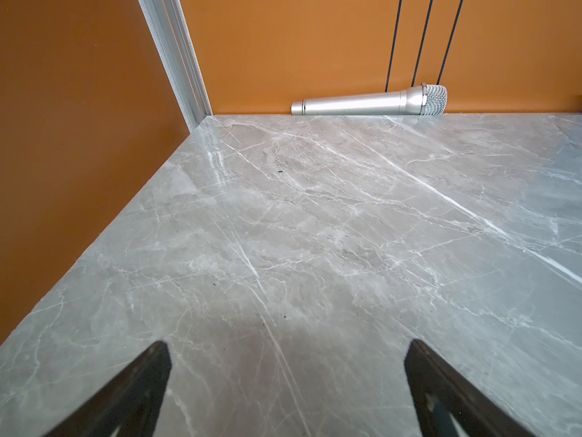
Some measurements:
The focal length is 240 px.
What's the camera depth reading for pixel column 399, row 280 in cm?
Approx. 19.2 cm

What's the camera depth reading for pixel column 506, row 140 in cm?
Approx. 29.9 cm

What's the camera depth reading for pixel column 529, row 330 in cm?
Approx. 16.0 cm

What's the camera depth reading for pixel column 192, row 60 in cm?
Approx. 41.2 cm

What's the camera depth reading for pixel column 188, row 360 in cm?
Approx. 16.8 cm

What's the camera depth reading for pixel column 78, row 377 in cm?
Approx. 16.7 cm

